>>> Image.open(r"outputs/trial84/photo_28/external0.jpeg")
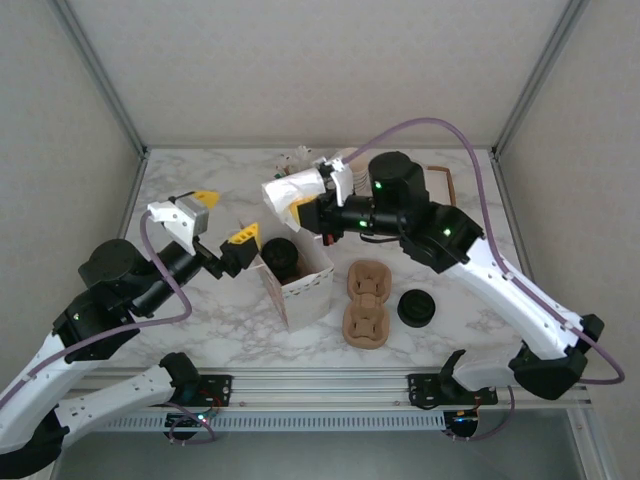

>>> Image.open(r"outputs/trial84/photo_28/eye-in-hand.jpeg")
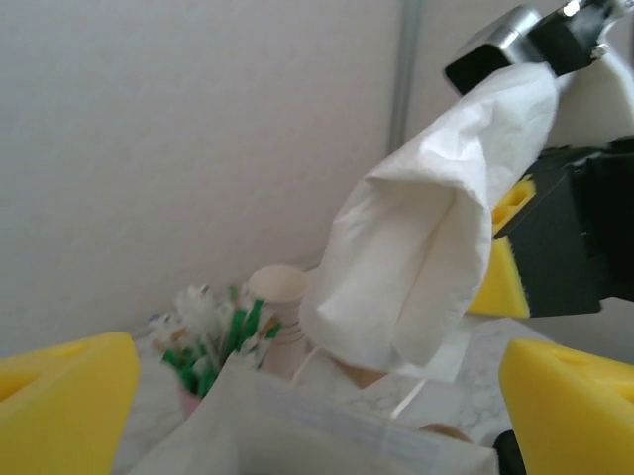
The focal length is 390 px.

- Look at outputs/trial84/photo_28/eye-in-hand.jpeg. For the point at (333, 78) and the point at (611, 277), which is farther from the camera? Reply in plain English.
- The point at (333, 78) sits farther back.
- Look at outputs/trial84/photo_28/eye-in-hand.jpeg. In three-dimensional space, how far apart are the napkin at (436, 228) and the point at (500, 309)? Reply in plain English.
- Roughly 0.049 m in a straight line.
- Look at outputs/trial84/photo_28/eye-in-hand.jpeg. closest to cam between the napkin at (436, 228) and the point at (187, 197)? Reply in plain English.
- The napkin at (436, 228) sits closer.
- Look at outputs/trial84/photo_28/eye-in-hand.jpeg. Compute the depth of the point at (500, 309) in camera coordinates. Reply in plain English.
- I'd say 0.149 m.
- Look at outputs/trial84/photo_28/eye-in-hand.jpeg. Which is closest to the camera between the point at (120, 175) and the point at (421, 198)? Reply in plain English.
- I'd say the point at (421, 198).
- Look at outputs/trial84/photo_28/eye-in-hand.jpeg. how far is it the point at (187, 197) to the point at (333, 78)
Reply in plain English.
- It's about 0.376 m.
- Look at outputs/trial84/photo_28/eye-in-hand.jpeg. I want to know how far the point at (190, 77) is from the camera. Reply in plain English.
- Looks like 0.603 m.
